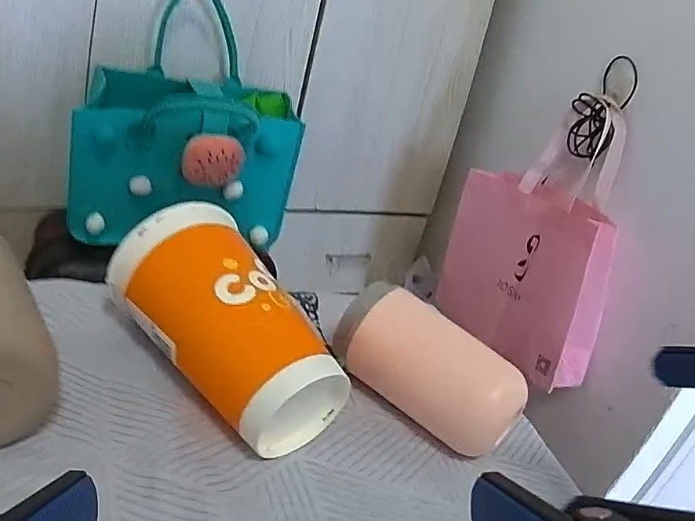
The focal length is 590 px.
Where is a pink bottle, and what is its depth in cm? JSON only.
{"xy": [432, 378], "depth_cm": 31.4}
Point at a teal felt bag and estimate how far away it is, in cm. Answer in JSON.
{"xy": [185, 170], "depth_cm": 66.6}
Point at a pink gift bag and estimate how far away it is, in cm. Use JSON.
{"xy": [526, 272], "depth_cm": 81.9}
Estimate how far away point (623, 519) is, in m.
0.085
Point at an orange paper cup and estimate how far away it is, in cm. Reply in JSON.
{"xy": [228, 331], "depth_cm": 28.0}
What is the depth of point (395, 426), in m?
0.332
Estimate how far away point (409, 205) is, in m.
1.117
